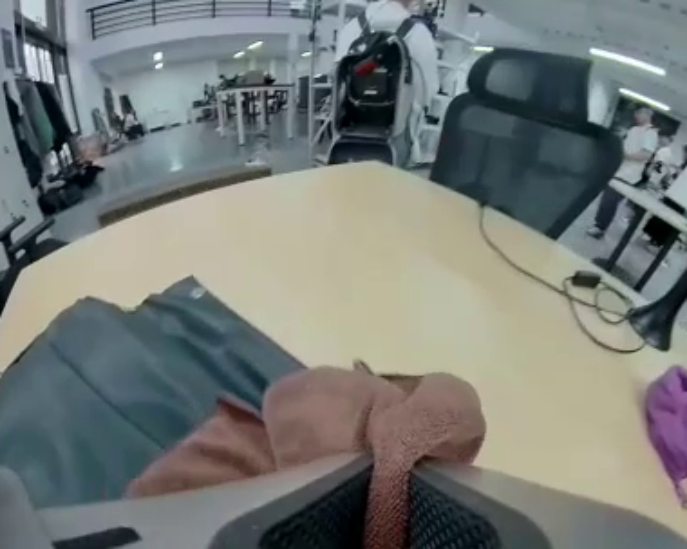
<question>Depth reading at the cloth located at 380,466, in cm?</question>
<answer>I'd say 8.3 cm.</answer>
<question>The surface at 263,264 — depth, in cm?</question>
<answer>Roughly 40.1 cm.</answer>
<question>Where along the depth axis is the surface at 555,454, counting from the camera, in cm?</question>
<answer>The depth is 16.6 cm.</answer>
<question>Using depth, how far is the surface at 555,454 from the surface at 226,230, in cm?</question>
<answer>Estimated: 57.2 cm.</answer>
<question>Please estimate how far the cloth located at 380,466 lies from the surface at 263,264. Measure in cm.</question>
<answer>That's roughly 35.3 cm.</answer>
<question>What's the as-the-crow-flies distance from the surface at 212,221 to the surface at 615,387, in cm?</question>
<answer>About 70.1 cm.</answer>
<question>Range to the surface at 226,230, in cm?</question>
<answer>Close to 49.5 cm.</answer>
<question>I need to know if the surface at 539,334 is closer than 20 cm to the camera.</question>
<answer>No</answer>
